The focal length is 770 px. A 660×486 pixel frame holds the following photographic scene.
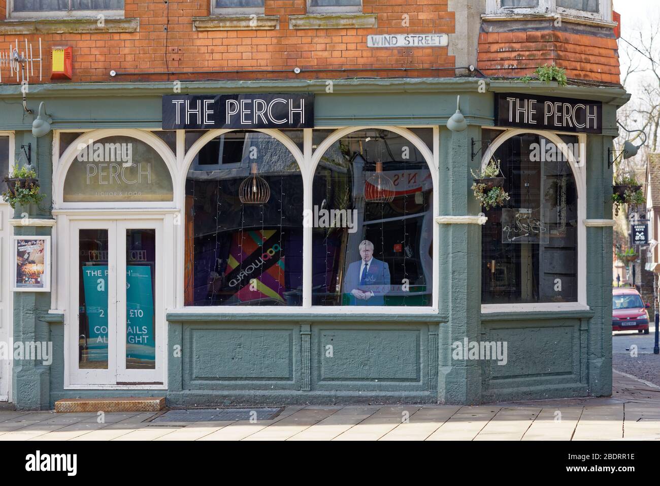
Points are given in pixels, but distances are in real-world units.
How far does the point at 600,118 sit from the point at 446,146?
2.26 meters

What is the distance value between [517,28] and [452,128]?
162cm

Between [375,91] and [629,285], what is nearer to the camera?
[375,91]

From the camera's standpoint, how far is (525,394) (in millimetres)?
9727

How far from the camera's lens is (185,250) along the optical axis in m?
9.79

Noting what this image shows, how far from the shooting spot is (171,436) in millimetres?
7883

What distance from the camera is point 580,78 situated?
9797 mm

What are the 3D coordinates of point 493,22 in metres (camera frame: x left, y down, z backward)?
(-2.07, -2.79, -9.69)

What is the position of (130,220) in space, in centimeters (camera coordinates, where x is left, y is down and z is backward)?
(256, -28, -983)

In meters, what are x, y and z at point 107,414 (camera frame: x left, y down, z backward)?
(2.71, 2.09, -9.32)

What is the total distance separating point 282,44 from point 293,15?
1.25 ft

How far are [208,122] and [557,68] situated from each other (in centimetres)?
438

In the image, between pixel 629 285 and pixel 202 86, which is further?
pixel 629 285

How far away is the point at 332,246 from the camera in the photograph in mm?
9781

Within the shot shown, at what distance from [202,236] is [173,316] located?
42.4 inches

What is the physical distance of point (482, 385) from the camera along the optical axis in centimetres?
950

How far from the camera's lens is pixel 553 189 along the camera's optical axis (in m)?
10.2

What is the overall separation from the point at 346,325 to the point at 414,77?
3187 mm

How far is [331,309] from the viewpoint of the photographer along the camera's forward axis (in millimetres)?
9617

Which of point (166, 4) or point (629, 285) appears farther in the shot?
point (629, 285)

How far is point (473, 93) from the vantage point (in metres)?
9.45
